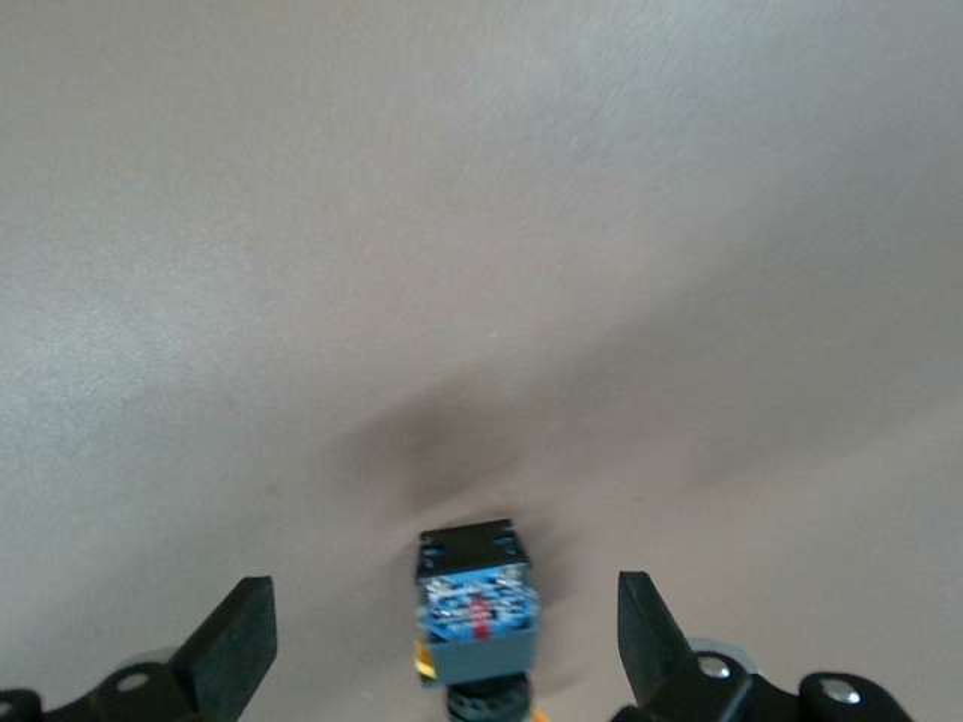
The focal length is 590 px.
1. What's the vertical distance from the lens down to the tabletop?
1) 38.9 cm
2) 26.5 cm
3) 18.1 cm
3) 18.1 cm
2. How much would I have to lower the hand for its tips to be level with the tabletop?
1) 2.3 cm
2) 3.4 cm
2) 3.4 cm
